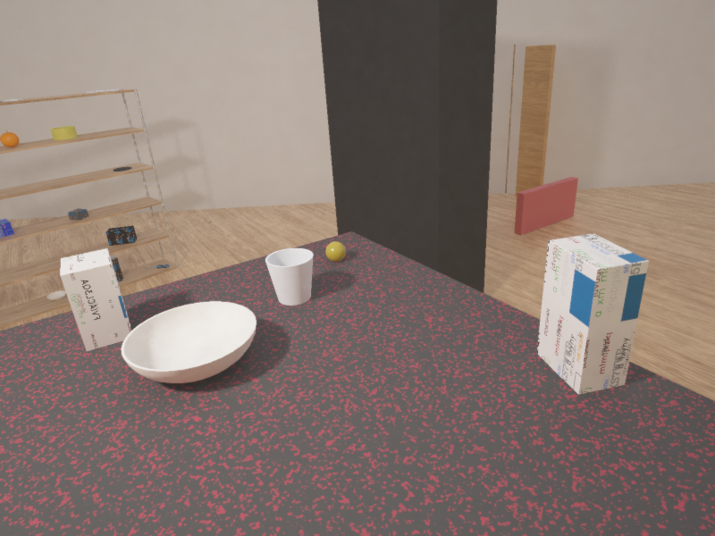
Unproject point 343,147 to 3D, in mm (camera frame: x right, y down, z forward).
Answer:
(-63, -551, 2230)

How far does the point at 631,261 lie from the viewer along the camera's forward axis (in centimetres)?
51.0

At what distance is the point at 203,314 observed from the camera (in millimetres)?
735

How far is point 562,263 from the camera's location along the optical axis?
1.824ft

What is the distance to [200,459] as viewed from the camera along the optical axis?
511 mm

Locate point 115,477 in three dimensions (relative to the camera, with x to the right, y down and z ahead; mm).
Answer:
(-246, 214, 496)

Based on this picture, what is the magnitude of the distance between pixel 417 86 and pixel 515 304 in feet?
3.291

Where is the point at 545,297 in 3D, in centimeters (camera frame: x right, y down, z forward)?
(23.2, 3.6, 60.1)

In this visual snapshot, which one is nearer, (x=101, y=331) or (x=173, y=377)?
(x=173, y=377)

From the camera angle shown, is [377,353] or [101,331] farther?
[101,331]

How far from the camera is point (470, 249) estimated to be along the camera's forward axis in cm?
195.7

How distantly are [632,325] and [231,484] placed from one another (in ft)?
1.500

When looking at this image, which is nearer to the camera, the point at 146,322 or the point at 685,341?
the point at 146,322

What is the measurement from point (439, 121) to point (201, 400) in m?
1.341

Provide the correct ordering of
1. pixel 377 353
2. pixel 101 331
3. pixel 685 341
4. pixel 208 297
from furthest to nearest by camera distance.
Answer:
pixel 685 341
pixel 208 297
pixel 101 331
pixel 377 353

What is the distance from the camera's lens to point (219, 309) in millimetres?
734

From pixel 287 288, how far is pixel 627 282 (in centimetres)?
48.7

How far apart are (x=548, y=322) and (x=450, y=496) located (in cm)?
25.9

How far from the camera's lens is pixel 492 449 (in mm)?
497

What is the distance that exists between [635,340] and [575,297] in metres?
1.495

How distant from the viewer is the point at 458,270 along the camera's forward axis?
6.422 feet

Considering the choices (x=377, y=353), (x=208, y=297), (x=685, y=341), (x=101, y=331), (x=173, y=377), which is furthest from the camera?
(x=685, y=341)

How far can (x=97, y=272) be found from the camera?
69.1 centimetres
